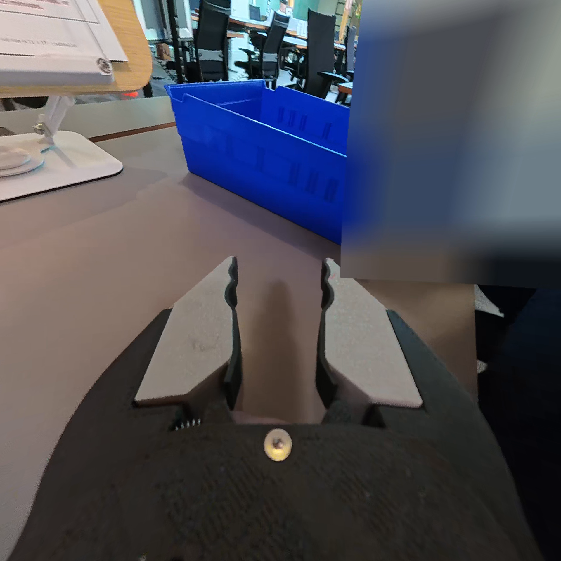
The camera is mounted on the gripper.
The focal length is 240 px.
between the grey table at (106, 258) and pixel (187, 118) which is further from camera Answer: pixel (187, 118)
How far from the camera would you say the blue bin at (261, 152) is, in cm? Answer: Estimated at 27.0 cm.
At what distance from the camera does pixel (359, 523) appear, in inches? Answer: Looks like 1.6 in.
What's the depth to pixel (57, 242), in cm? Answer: Roughly 22.7 cm from the viewpoint.
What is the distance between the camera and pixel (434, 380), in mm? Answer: 67 mm from the camera.
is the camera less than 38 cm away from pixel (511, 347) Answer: Yes.
